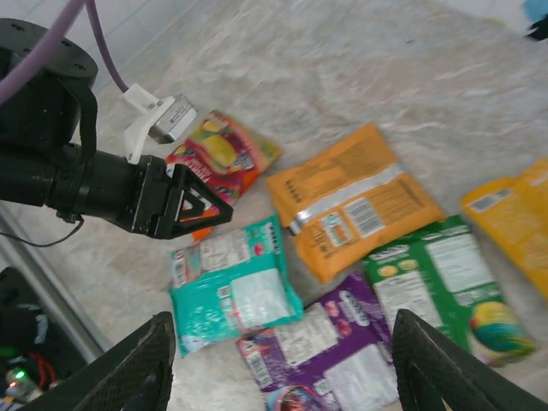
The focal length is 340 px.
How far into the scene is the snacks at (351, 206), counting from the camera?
I'd say 397 millimeters.

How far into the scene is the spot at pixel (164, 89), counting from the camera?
I'd say 562 millimeters.

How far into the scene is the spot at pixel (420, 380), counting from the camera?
I'd say 80 millimeters.

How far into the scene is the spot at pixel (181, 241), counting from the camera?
I'd say 454 millimeters.

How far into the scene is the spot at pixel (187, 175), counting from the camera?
I'd say 291 millimeters.

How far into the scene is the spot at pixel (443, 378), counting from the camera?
I'd say 66 millimeters.

